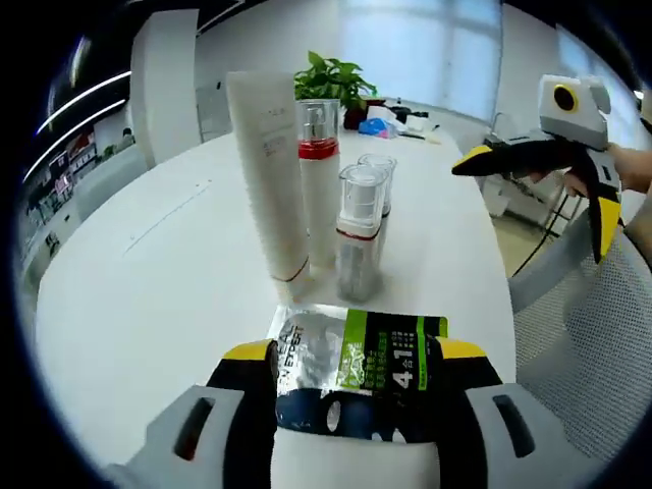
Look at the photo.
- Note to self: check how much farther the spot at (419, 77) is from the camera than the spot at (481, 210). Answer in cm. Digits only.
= 110.9
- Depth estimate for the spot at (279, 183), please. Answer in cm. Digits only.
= 12.5
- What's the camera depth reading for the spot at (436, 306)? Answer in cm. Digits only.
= 19.9
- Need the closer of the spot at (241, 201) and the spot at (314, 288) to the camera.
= spot at (314, 288)
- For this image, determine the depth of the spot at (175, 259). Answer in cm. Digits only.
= 22.3
